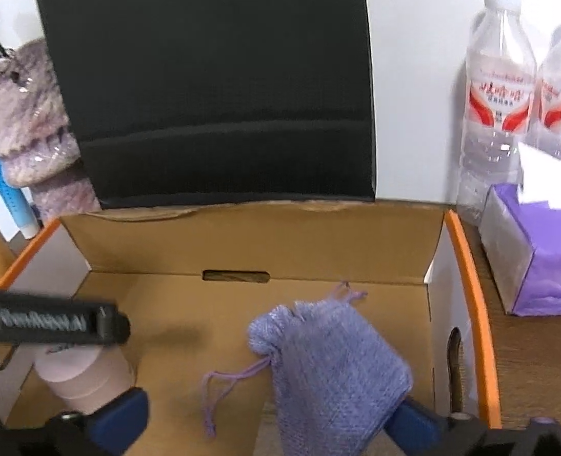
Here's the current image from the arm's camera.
- Say the depth of the spot at (141, 29). Use a full sentence.
- The range from the camera to the spot at (141, 29) is 23.5 centimetres.
- Depth check: which is nearer the camera, the spot at (366, 105) or the spot at (76, 424)? Use a full sentence.
- Between the spot at (76, 424) and the spot at (366, 105), the nearer to the camera turns out to be the spot at (76, 424).
- Let me know the depth of the spot at (231, 120). Use a full sentence.
- The range from the camera to the spot at (231, 120) is 26.5 centimetres.
- Estimate the distance from the camera to the spot at (7, 325). Tell me briefly.
- The depth at the spot at (7, 325) is 10.7 centimetres.
- Report the depth value at the spot at (410, 4). Use a full sentence.
- Along the camera's viewing axis, the spot at (410, 4) is 28.5 centimetres out.
- What's the depth to the spot at (456, 367)? Use a full sentence.
- The z-distance from the camera to the spot at (456, 367) is 17.8 centimetres.
